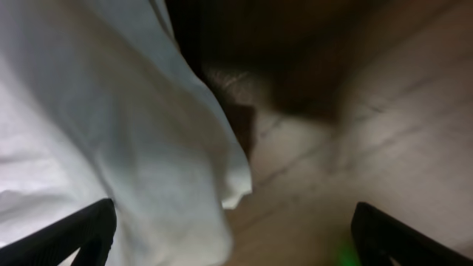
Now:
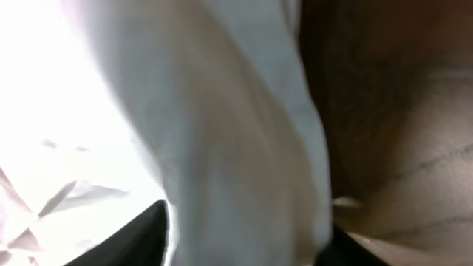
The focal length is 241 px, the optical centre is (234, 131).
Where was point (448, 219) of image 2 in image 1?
[297, 156]
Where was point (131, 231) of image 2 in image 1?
on the gripper
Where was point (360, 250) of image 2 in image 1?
on the gripper
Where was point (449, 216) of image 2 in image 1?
[297, 154]
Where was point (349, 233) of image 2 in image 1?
on the gripper
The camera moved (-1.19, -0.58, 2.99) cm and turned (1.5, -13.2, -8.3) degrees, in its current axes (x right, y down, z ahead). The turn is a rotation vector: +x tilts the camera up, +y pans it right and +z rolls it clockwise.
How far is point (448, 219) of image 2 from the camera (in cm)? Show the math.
Same point in image 1: (297, 156)
Lens distortion: small
Without the rotation = (297, 156) rotated by (-1.5, 13.2, 8.3) degrees = (356, 179)
Disparity in x = 356 − 448 = -92 px
Pixels from centre = 356 − 234 = 122 px
Depth = (focal length × move right − pixels from centre × move ahead) / disparity = (241 × (-1.19) − 122 × 2.99) / (-92) = (-286.79 − 364.78) / (-92) = -651.57 / (-92) = 7.1 cm
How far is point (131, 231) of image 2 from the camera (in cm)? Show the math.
Same point in image 1: it moves with the camera, so can't triangulate
Depth by eye ≈ 6.7 cm
